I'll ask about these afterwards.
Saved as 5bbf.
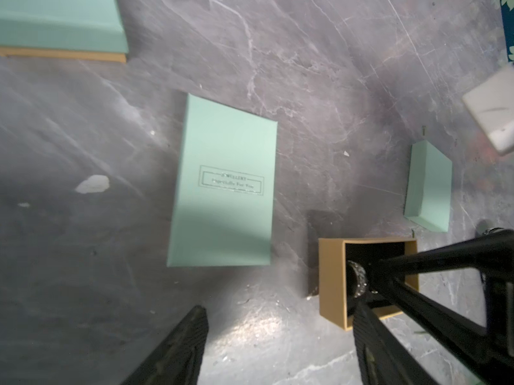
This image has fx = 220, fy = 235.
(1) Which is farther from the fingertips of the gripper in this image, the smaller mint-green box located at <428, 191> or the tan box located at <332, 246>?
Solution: The smaller mint-green box.
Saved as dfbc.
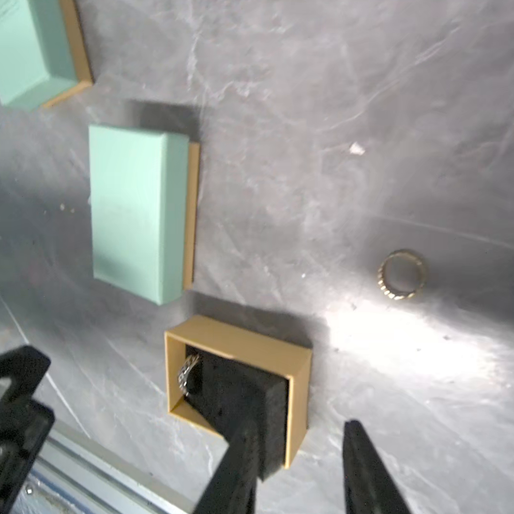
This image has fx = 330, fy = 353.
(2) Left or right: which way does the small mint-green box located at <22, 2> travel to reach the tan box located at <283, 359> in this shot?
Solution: Right.
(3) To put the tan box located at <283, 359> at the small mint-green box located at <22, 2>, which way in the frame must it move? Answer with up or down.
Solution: Up.
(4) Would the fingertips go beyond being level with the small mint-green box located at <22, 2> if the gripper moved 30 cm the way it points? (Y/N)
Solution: Y.
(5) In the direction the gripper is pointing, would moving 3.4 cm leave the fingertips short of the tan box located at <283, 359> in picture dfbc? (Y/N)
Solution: Y.
